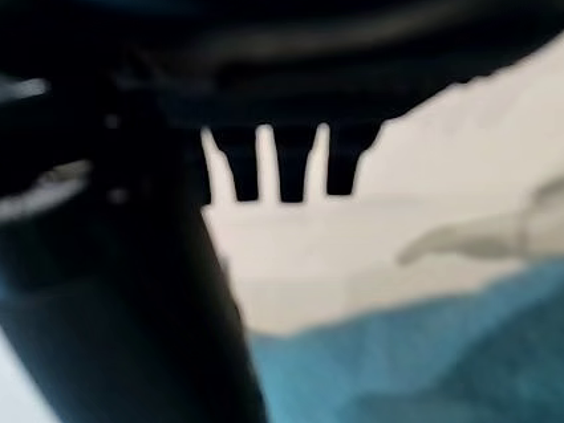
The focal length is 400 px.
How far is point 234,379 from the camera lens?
0.245 feet

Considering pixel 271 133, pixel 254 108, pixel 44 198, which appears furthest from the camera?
pixel 271 133

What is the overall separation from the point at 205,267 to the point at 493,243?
0.238 m

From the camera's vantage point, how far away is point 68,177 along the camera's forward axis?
0.058m

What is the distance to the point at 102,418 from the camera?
6.6 cm

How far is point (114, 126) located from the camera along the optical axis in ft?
0.200

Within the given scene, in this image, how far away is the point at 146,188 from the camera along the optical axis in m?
0.060

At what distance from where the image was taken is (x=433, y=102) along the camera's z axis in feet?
1.042

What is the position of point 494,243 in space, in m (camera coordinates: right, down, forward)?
(0.135, 0.020, 0.254)

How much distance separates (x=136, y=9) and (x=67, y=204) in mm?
29

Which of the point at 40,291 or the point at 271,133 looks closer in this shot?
the point at 40,291

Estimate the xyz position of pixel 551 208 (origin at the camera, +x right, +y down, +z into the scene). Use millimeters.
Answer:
(155, -2, 230)

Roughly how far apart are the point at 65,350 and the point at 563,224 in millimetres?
247

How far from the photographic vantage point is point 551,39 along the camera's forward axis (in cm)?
6.6

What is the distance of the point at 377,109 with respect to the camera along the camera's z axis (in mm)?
83

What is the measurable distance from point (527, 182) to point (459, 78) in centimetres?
21.3

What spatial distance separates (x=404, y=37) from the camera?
0.062 m

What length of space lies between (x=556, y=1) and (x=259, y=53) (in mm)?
46

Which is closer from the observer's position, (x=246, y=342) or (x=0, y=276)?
(x=0, y=276)

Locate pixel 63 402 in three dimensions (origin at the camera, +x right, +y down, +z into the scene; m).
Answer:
(-0.035, 0.031, 0.066)

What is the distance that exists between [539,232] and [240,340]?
0.720 feet

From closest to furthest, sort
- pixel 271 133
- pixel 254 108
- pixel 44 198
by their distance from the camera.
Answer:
pixel 44 198 < pixel 254 108 < pixel 271 133

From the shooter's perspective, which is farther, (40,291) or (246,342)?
(246,342)
